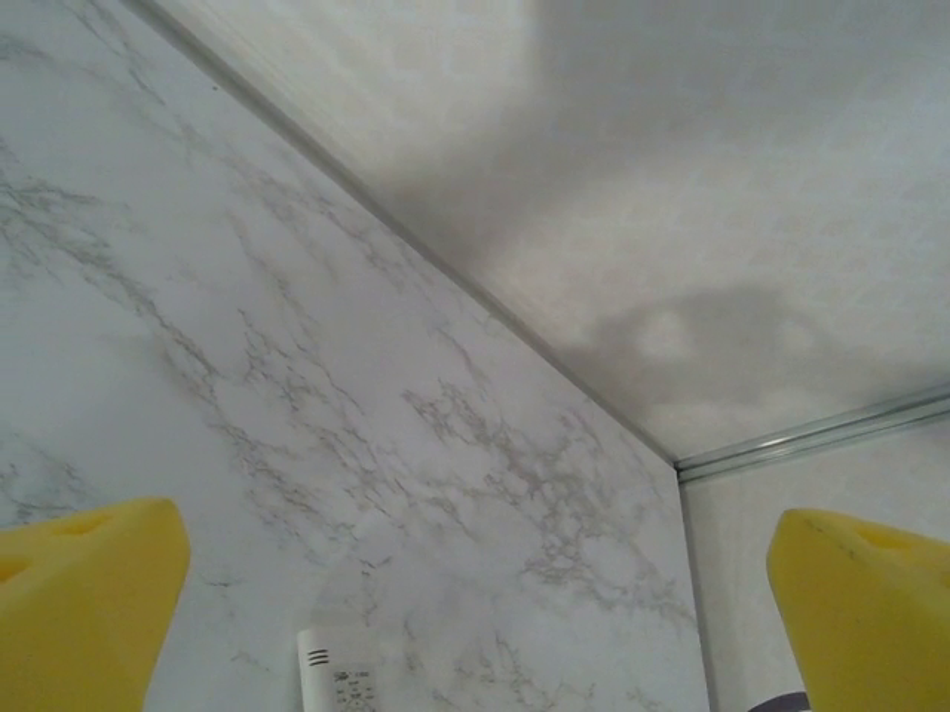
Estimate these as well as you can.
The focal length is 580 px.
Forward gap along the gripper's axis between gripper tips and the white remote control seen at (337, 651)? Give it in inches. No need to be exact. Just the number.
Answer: 6
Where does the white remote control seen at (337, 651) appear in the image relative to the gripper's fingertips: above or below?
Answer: below
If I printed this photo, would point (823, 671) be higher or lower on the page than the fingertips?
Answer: lower
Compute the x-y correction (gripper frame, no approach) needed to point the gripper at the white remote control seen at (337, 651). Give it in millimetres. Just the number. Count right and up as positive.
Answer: -90, -274
